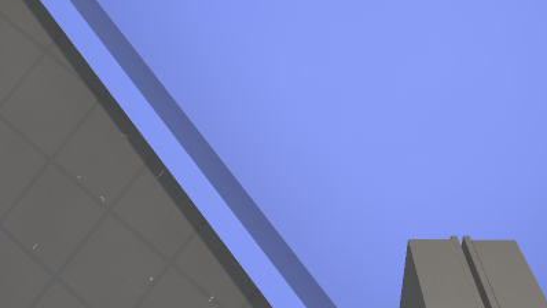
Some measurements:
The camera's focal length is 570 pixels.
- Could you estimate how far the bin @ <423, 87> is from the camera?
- 0.218 m
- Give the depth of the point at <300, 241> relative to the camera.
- 0.217 m
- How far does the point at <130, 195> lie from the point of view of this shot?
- 0.234 m
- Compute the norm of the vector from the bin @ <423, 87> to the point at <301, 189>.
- 0.062 m
